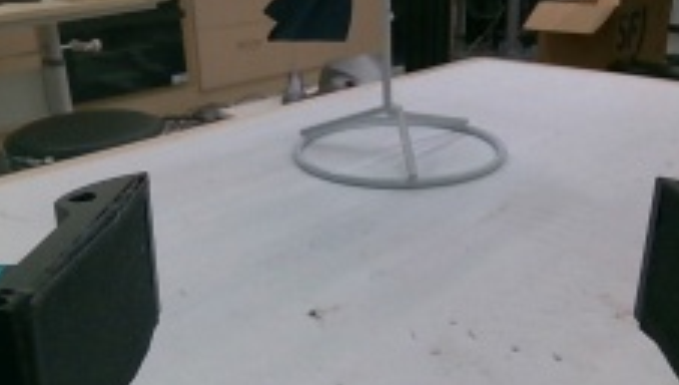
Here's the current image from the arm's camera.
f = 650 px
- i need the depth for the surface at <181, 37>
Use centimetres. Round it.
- 292 cm, roughly.
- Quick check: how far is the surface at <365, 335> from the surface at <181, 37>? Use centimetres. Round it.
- Somewhere around 288 cm.
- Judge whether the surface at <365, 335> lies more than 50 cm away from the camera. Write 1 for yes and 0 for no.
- 0
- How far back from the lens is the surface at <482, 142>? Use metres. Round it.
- 0.44 m.
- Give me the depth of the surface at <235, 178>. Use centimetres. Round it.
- The depth is 39 cm.
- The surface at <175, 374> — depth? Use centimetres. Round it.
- Roughly 22 cm from the viewpoint.
